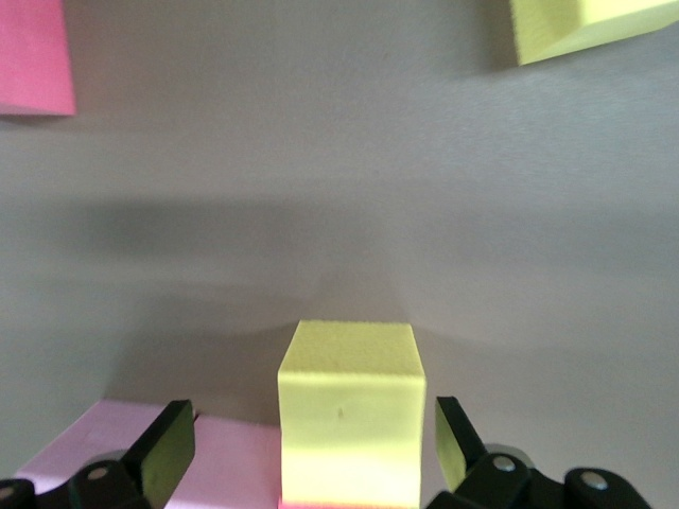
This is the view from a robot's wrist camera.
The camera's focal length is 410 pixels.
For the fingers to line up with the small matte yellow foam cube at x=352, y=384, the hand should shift 1.5 centimeters to the right.
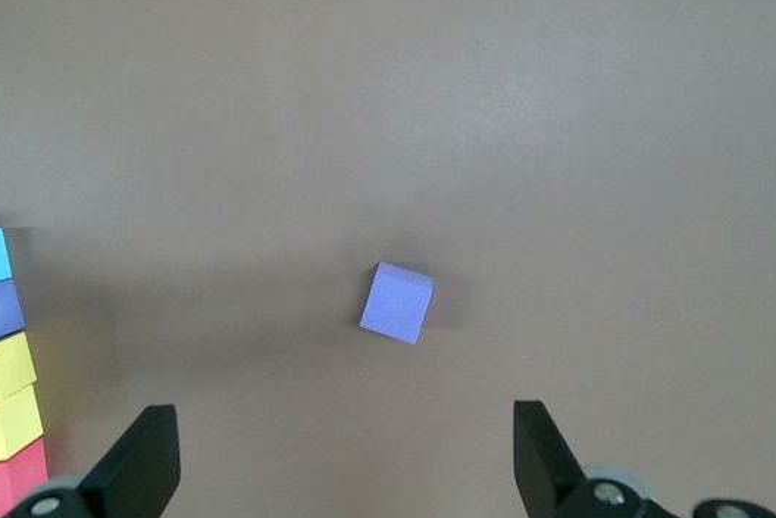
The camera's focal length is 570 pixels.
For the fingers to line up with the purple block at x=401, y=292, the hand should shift 3.2 centimeters to the right.
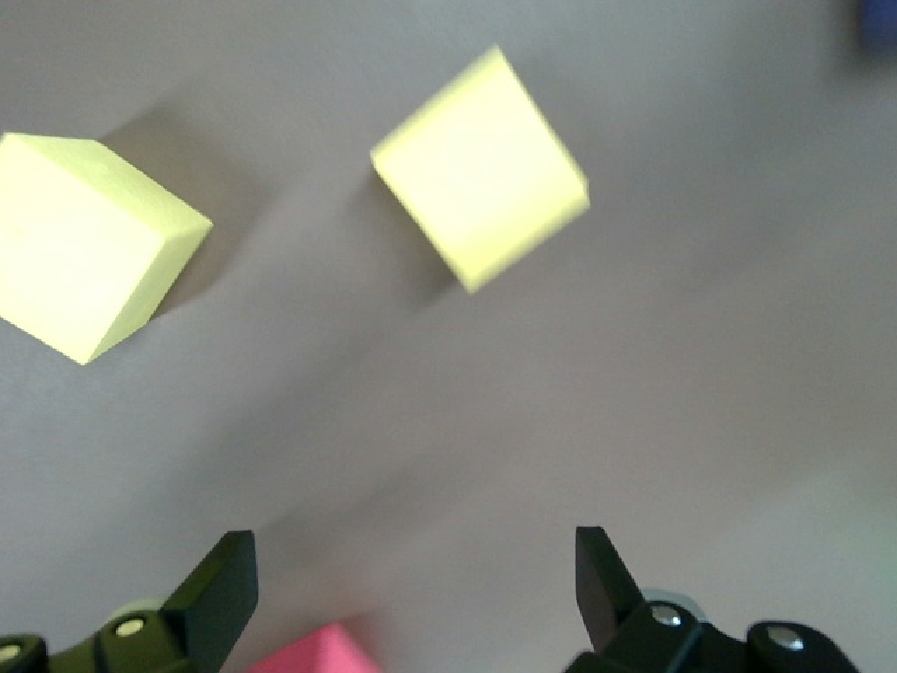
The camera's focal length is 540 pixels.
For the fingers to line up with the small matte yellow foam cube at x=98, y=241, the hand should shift 11.8 centimeters to the left.
